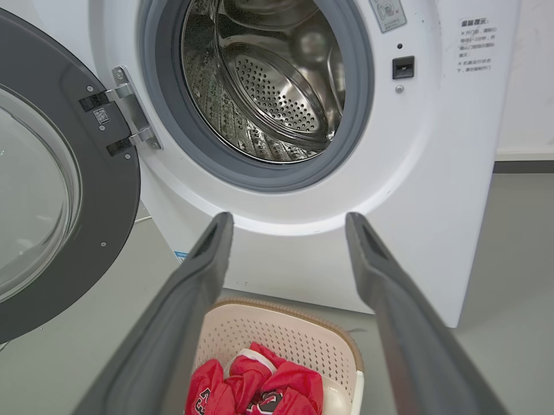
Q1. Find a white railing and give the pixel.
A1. This photo doesn't show any white railing.

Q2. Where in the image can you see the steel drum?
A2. (269,86)

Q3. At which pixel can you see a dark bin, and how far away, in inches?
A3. The camera can't see the dark bin from here.

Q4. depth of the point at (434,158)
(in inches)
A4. 13.1 inches

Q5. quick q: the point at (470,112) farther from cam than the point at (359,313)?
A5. no

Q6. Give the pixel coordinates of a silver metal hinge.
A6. (133,109)

